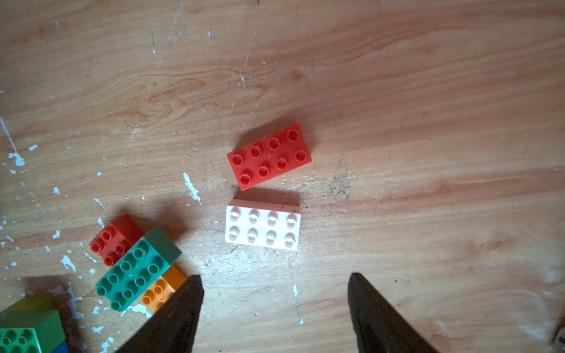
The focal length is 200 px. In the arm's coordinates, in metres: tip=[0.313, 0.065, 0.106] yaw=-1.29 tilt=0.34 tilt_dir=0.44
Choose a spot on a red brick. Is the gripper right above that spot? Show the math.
Red brick: pixel (269, 156)
Where the gripper would land: (283, 224)
Offset right in the picture ≈ -0.011 m
Offset up in the picture ≈ 0.054 m
Picture right, in the arm's axes = (cos(yaw), sin(yaw)) = (cos(-1.29), sin(-1.29)) = (0.277, -0.961)
Picture up, in the arm's axes = (-sin(yaw), cos(yaw)) = (0.961, 0.277)
Move = offset right × picture right + offset up × picture up = -0.011 × (0.277, -0.961) + 0.054 × (0.961, 0.277) = (0.049, 0.026) m
Target = tip + move = (0.313, 0.065) + (0.049, 0.026) = (0.362, 0.091) m
Length of the move = √(0.049² + 0.026²) = 0.055 m
Lined up (within 0.02 m)? 0.055 ≥ 0.02, so no
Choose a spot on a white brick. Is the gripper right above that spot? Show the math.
White brick: pixel (262, 227)
Where the gripper would land: (283, 224)
Offset right in the picture ≈ -0.018 m
Offset up in the picture ≈ -0.003 m
Picture right, in the arm's axes = (cos(yaw), sin(yaw)) = (cos(-1.29), sin(-1.29)) = (0.277, -0.961)
Picture up, in the arm's axes = (-sin(yaw), cos(yaw)) = (0.961, 0.277)
Move = offset right × picture right + offset up × picture up = -0.018 × (0.277, -0.961) + (-0.003) × (0.961, 0.277) = (-0.008, 0.016) m
Target = tip + move = (0.313, 0.065) + (-0.008, 0.016) = (0.305, 0.081) m
Length of the move = √((-0.008)² + 0.016²) = 0.018 m
Lined up (within 0.02 m)? 0.018 < 0.02, so yes
